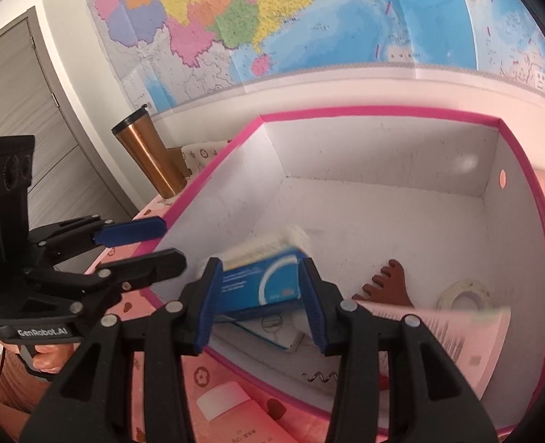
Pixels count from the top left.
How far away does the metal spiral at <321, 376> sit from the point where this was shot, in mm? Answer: 137 millimetres
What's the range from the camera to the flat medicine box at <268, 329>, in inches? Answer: 6.8 inches
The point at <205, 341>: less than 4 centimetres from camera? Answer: no
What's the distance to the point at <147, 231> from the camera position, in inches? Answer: 6.1 inches
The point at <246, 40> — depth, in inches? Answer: 9.0 inches
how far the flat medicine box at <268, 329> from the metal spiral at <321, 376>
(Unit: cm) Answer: 6.0 centimetres
